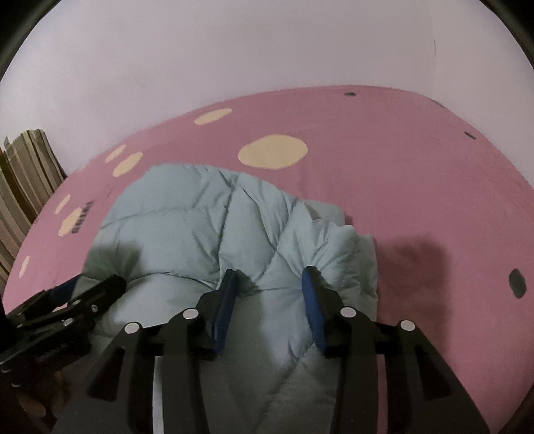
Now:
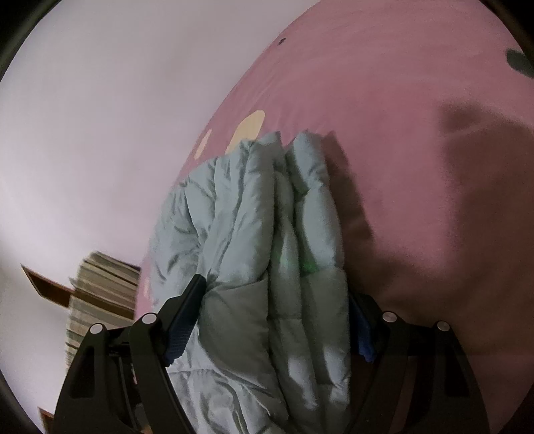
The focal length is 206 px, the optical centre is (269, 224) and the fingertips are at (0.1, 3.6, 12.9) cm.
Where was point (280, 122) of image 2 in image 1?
[324, 178]
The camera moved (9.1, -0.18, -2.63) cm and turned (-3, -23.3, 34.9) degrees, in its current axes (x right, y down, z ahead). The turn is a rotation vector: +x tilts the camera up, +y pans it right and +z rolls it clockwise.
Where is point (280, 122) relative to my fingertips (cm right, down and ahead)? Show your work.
In image 1: (324, 178)
Lens distortion: small
Without the rotation = (324, 178) rotated by (3, 23.3, -34.9) degrees = (375, 101)
Parallax in x = 375 - 280 = 95 px
Pixels from centre = 375 - 269 = 106 px
Depth = (focal length · move right - pixels from centre · move ahead) / parallax = (206 · 9.1 - 106 · (-2.63)) / 95 = (1874.6 - (-278.78)) / 95 = 2153.38 / 95 = 22.7 cm
Right of the camera ≈ 1.3 cm
Down from the camera ≈ -12.4 cm
Offset = (right, down, depth) - fingertips = (1.3, -12.4, 22.7) - (0.1, 3.6, 12.9) = (1.2, -16.0, 9.8) cm
Between the fingers? no
